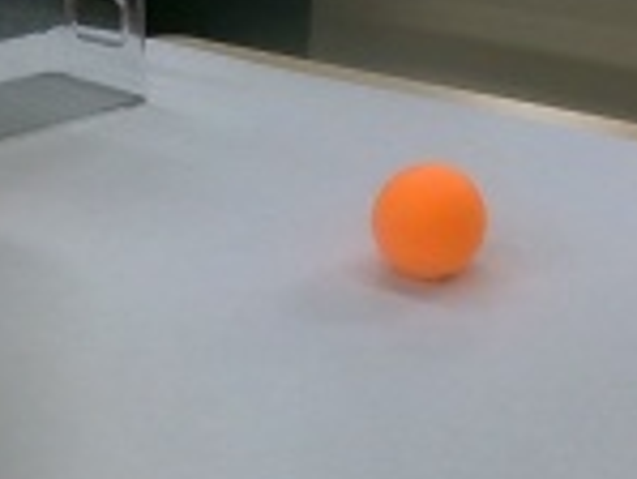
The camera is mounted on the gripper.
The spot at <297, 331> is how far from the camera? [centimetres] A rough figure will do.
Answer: around 30 centimetres
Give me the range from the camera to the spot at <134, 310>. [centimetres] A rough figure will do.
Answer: around 31 centimetres
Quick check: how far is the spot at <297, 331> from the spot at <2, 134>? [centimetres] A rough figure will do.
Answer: around 24 centimetres
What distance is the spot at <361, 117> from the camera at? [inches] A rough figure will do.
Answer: around 20 inches
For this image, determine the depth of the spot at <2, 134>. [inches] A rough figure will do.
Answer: around 18 inches
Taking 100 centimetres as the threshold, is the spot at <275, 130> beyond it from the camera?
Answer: no
